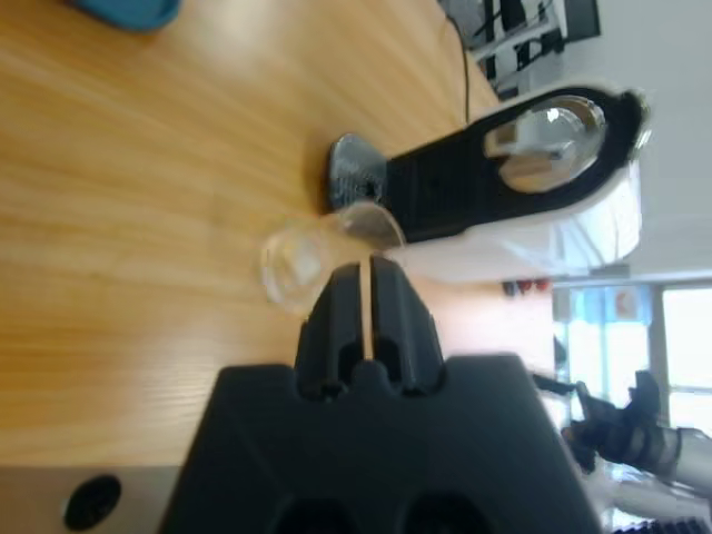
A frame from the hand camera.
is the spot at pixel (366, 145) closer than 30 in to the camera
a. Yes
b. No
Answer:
a
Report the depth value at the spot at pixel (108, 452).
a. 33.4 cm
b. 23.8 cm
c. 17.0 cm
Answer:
c
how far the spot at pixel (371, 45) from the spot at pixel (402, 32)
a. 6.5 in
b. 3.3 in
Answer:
b
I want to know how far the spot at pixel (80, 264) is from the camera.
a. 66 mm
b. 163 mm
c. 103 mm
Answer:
b
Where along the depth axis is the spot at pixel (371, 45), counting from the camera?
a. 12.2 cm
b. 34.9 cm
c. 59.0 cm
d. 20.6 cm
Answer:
b
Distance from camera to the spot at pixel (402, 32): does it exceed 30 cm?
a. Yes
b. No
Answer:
a
